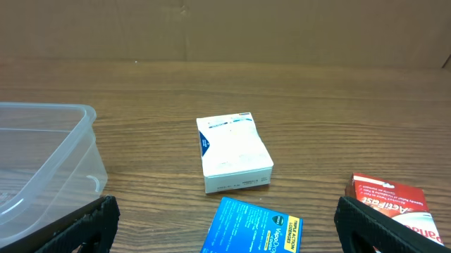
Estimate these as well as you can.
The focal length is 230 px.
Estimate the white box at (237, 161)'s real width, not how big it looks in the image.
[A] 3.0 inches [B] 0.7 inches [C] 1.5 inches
A
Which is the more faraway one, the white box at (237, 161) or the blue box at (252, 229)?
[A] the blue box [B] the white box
B
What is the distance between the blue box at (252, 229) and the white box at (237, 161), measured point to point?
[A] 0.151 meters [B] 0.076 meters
B
